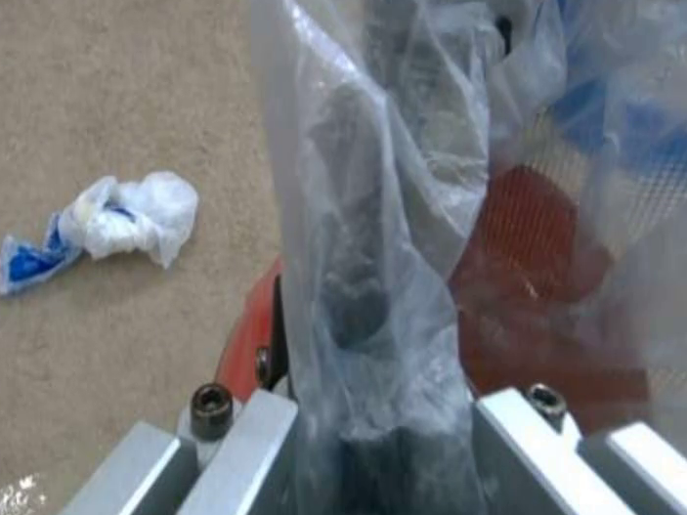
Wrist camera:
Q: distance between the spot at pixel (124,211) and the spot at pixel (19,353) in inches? Approximately 5.5 inches.
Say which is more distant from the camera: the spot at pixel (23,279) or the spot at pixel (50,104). The spot at pixel (50,104).
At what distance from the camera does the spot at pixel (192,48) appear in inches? Approximately 24.9 inches.
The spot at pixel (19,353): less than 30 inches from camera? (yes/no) Yes.
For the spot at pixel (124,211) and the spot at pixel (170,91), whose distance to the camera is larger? The spot at pixel (170,91).
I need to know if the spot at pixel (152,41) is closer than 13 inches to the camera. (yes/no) No.
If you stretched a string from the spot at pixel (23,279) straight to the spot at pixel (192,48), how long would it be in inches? Approximately 12.6 inches.
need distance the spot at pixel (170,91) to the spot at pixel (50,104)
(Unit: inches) Approximately 5.5 inches.
